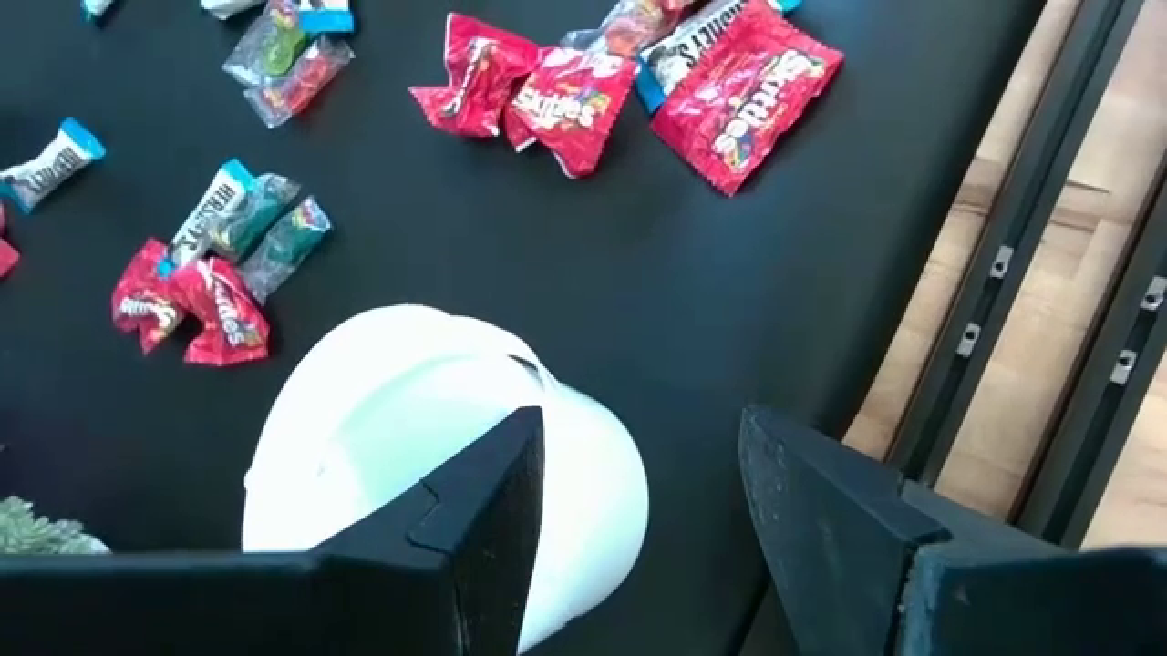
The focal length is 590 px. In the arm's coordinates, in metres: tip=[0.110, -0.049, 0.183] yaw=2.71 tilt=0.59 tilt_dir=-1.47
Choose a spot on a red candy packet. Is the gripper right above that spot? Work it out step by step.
Red candy packet: at (763, 71)
Going straight down, the gripper lands at: (740, 415)
Error right in the picture ≈ 0.017 m
Error up in the picture ≈ 0.169 m
Picture right, in the arm's axes = (cos(yaw), sin(yaw)) = (cos(2.71), sin(2.71)) = (-0.908, 0.418)
Picture up, in the arm's axes = (-sin(yaw), cos(yaw)) = (-0.418, -0.908)
Move = error right * picture right + error up * picture up = 0.017 * (-0.908, 0.418) + 0.169 * (-0.418, -0.908) = (-0.086, -0.146) m
New position = tip + move = (0.110, -0.049) + (-0.086, -0.146) = (0.024, -0.195) m
Distance to move = sqrt((-0.086)^2 + (-0.146)^2) = 0.169 m
Lined up (within 0.02 m)? 0.169 >= 0.02, so no
